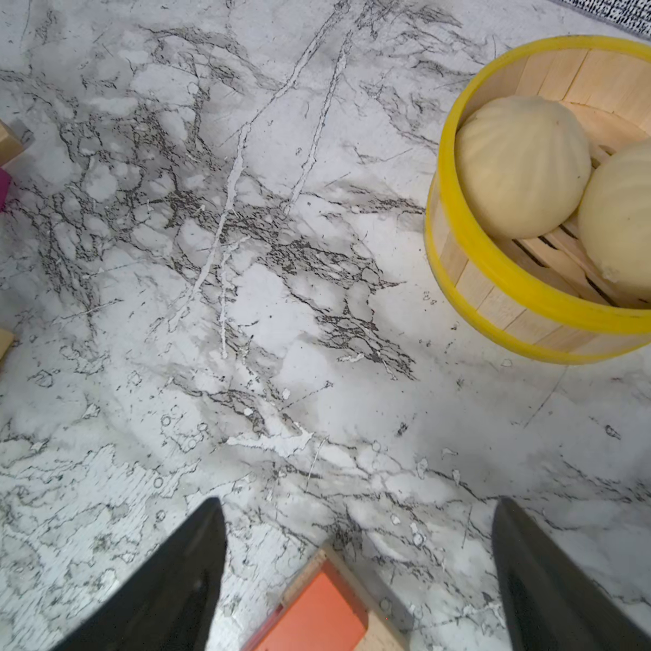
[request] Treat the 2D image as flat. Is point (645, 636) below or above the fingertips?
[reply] below
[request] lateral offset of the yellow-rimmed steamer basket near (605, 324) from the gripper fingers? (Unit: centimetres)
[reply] right 10.9cm
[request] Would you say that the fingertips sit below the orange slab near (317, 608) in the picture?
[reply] no
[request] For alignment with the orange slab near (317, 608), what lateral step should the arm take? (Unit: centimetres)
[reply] left 1.7cm
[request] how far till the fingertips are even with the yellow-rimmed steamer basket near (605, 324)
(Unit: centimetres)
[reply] 7.8cm
